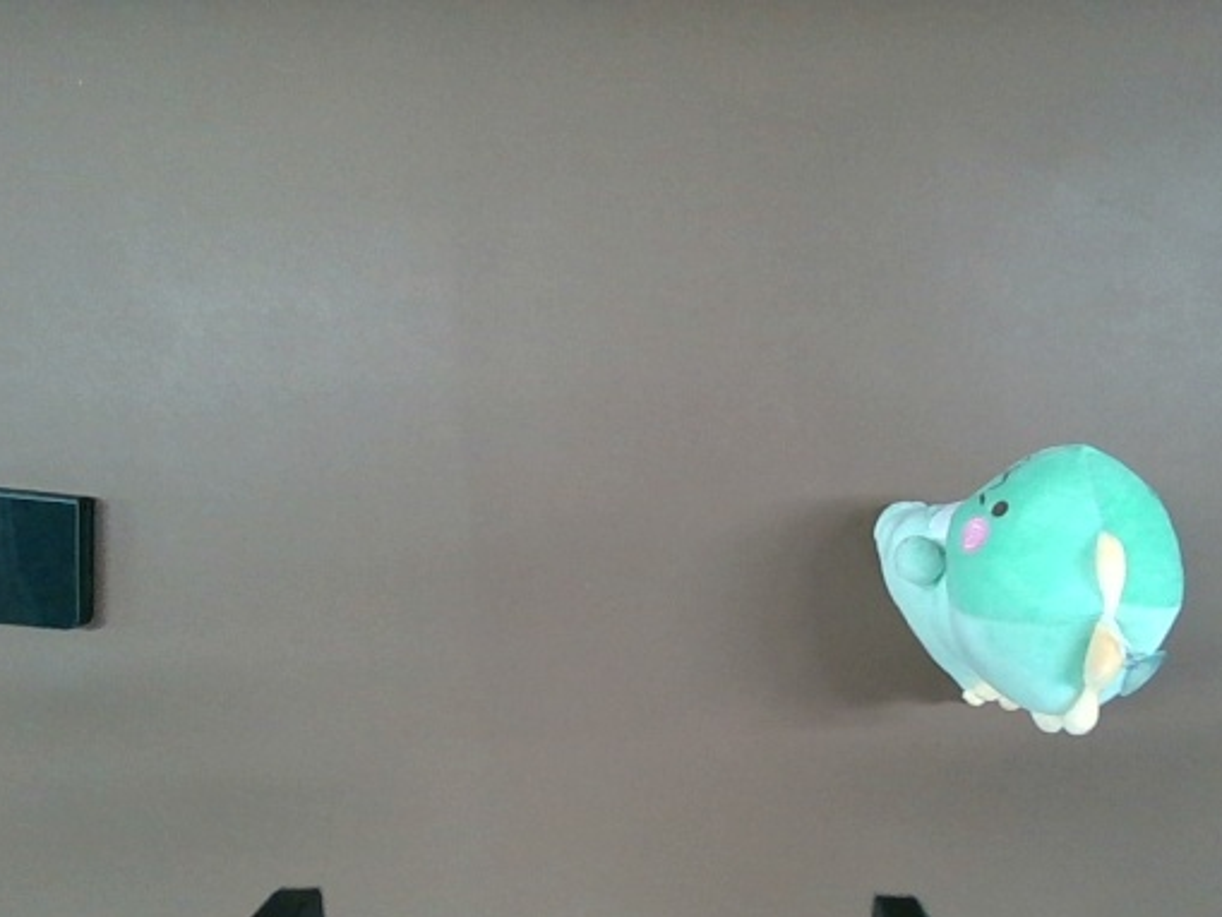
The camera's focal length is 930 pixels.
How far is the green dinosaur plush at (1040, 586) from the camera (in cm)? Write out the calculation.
Actual size ≈ 12.1 cm
Edge pixels: (1000, 476), (1092, 726)
Size in pixels = √((1092 − 1000)² + (726 − 476)²) = 266 px
Distance from the camera = focal length × actual size / size in pixels = 930 × 12.1 / 266 = 42.3 cm
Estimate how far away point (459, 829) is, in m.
0.61
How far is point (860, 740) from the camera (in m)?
0.60
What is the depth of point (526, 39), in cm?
53.7
